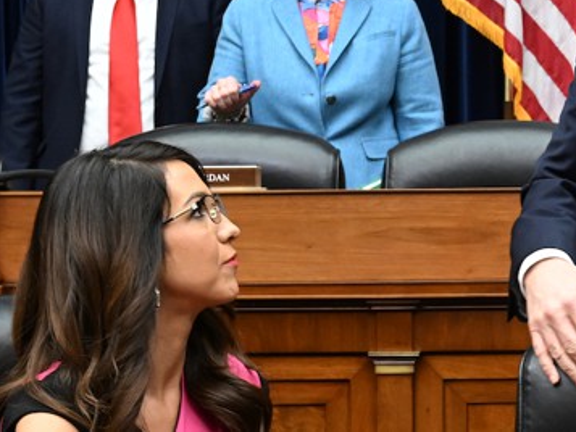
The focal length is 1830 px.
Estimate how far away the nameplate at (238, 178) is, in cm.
390.2
